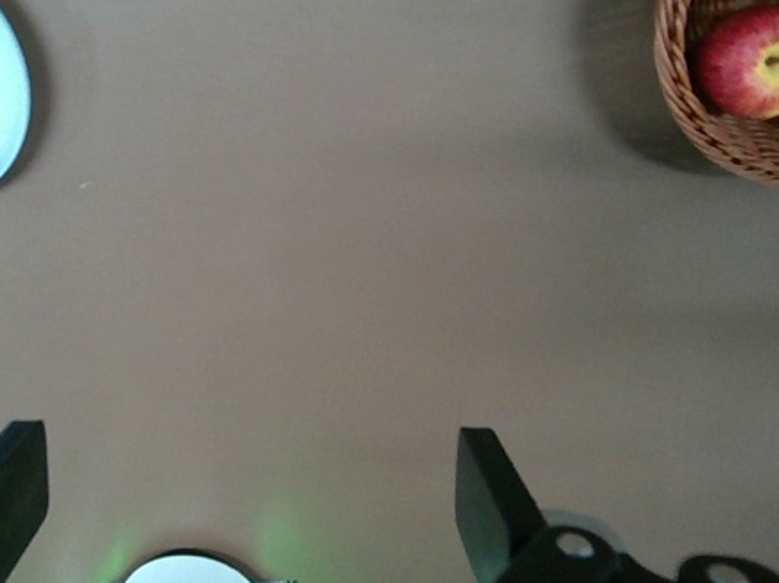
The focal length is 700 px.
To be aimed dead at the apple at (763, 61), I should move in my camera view up.
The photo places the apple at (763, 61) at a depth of forty-two centimetres.
